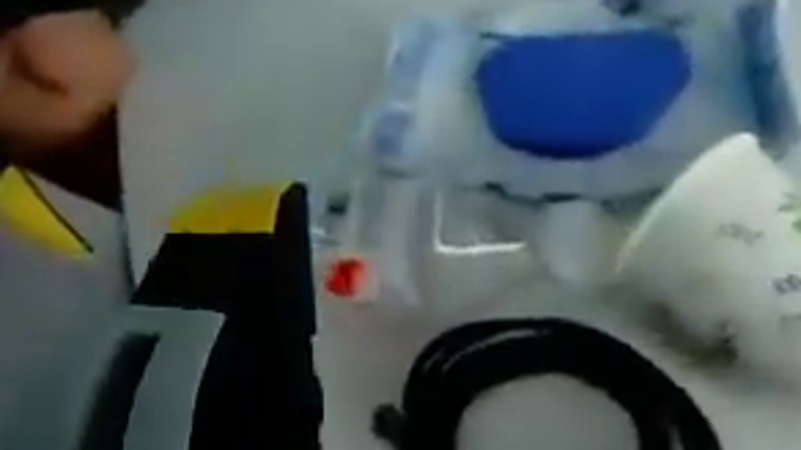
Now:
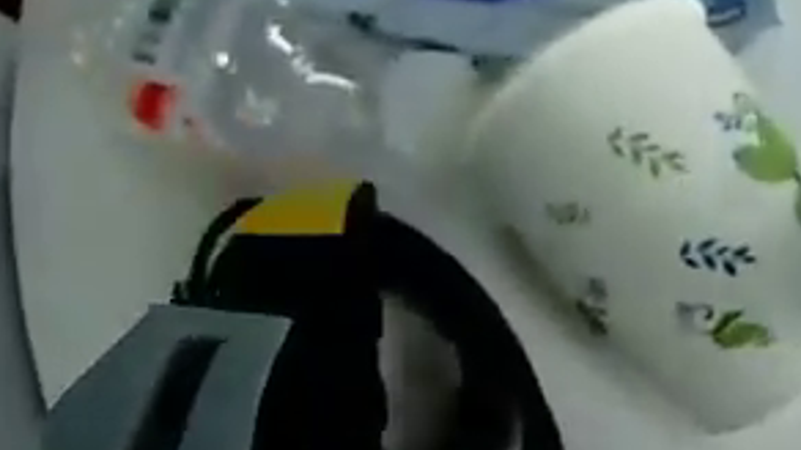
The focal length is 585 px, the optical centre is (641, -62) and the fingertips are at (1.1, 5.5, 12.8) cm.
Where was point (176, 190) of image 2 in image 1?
[363, 341]
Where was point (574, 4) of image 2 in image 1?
[656, 149]
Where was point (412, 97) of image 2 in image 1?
[566, 239]
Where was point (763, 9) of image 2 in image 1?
[792, 128]
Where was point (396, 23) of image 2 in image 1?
[523, 185]
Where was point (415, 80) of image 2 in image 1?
[564, 226]
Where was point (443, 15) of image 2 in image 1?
[556, 174]
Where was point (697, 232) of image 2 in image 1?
[782, 273]
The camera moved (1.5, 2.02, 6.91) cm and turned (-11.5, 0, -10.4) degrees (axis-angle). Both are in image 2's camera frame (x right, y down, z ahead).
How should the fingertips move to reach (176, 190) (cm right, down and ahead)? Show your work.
Same point in image 1: (363, 341)
Lens distortion: too large to triangulate
Estimated depth ~ 14.8 cm
Right of the camera ~ -17.0 cm
Down from the camera ~ 9.3 cm
Offset = (right, down, depth) - fingertips = (-17.0, 9.3, 14.8) - (1.1, 5.5, 12.8) = (-18.1, 3.8, 2.0) cm
Between the fingers? no
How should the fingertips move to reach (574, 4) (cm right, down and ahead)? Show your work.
Same point in image 1: (656, 149)
Lens distortion: small
Without the rotation = (656, 149) rotated by (11.5, 0, 10.4) degrees = (629, 24)
Shift in x = 629 - 574 = 55 px
Pixels from centre = 629 - 641 = -12 px
Depth = (focal length * move right - pixels from centre * move ahead) / shift = (585 * 1.5 - (-12) * 6.91) / 55 = (877.5 - (-82.92)) / 55 = 960.42 / 55 = 17.5 cm
Right of the camera = (x - centre x) * depth / focal length = (574 - 641) * 17.5 / 585 = -2.0 cm
Down from the camera = (y - centre y) * depth / focal length = (4 - (-62)) * 17.5 / 585 = 2.0 cm
Offset = (right, down, depth) - fingertips = (-2.0, 2.0, 17.5) - (1.1, 5.5, 12.8) = (-3.1, -3.5, 4.7) cm
Between the fingers? no
